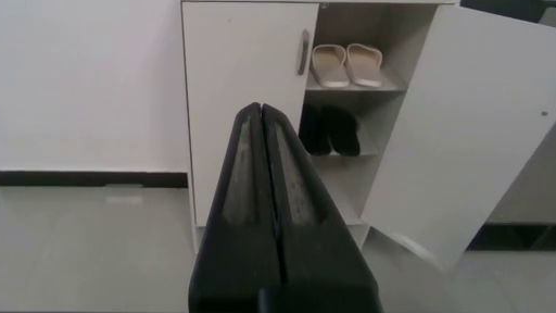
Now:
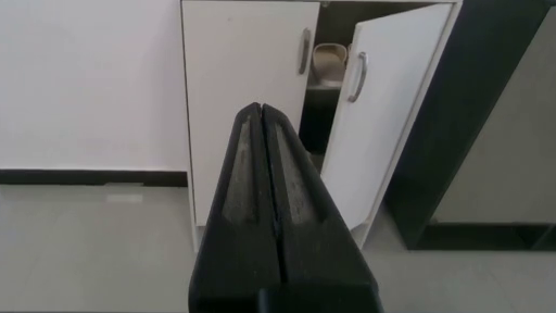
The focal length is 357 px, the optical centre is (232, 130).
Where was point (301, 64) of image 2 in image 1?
[300, 65]
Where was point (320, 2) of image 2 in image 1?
[319, 4]
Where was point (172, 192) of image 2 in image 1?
[172, 194]
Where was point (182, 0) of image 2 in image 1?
[183, 2]
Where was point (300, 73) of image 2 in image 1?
[299, 74]
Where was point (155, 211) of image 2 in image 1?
[156, 212]
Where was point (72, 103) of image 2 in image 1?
[72, 105]
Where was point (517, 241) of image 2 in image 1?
[516, 242]
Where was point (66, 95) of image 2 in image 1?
[67, 96]
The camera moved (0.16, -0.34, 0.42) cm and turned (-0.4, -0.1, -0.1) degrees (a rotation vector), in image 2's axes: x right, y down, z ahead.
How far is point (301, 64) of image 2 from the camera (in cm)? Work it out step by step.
Match in image 1: (300, 65)
Lens distortion: small
With the camera's turn undone = (300, 65) rotated by (0.4, 0.1, 0.1) degrees = (301, 63)
Disparity in y = 63 - 64 = -1 px, too small to triangulate
Estimated depth ≈ 71.8 cm
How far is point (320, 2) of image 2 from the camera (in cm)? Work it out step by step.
Match in image 1: (319, 4)
Lens distortion: small
With the camera's turn undone = (319, 4) rotated by (0.4, 0.1, 0.1) degrees = (320, 1)
Disparity in y = 1 - 2 = -1 px, too small to triangulate
Estimated depth ≈ 64.5 cm
